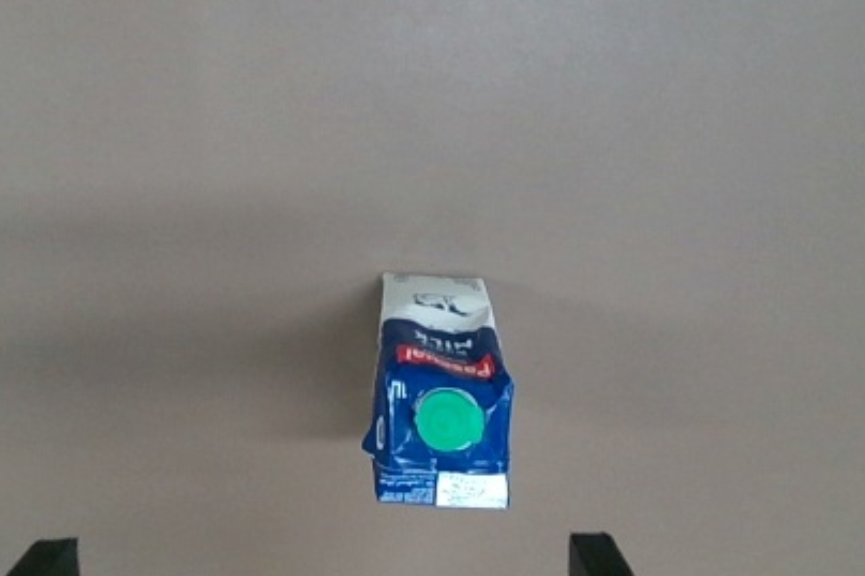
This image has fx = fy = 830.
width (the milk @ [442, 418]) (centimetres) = 7.3
